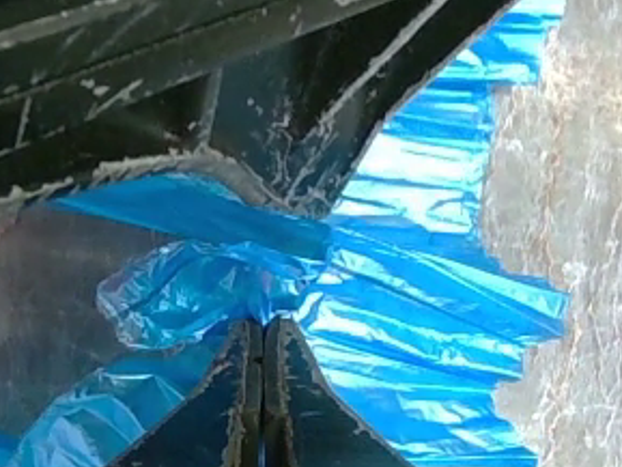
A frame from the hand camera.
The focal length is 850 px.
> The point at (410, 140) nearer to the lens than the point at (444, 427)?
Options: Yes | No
No
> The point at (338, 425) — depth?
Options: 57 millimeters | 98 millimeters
98 millimeters
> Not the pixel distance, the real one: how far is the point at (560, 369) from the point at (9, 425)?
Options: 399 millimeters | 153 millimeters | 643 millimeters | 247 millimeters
153 millimeters
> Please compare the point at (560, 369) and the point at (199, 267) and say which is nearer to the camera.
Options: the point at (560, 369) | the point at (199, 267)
the point at (199, 267)
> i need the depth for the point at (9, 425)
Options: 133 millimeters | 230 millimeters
230 millimeters
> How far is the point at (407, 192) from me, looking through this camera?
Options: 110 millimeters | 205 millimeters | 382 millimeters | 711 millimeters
205 millimeters
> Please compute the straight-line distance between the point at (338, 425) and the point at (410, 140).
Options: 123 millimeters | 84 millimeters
123 millimeters
